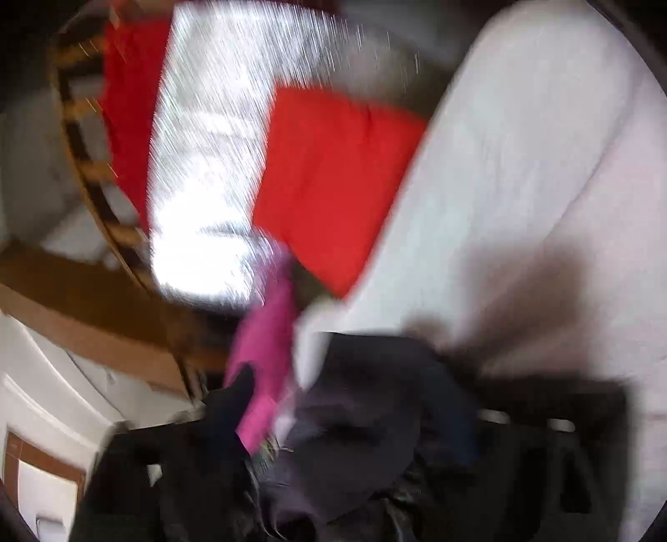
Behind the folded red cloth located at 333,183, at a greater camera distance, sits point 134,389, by 275.1 cm.
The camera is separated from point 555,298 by 10.5 cm.
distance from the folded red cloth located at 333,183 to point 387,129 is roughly 13.8 cm
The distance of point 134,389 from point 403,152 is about 497.3 cm.
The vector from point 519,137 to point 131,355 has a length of 120.5 cm.
